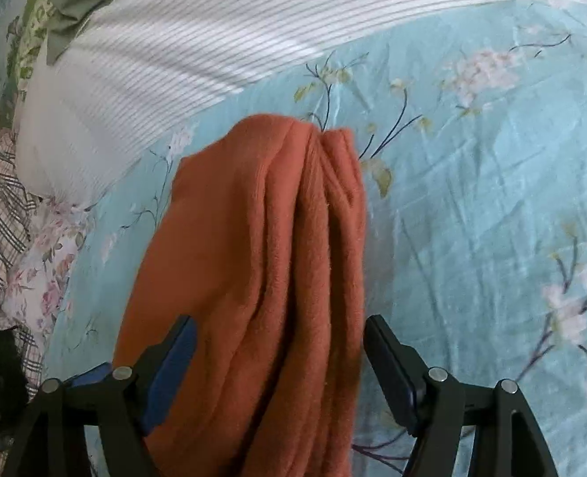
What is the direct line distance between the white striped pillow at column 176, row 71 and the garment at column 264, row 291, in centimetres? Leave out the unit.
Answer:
35.7
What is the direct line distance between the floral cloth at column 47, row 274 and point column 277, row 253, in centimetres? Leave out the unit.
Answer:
77.7
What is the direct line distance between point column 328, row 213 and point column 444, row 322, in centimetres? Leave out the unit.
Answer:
7.4
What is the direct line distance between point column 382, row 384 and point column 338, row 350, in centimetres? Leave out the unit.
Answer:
2.6
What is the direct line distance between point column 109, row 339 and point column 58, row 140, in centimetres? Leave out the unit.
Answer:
44.8
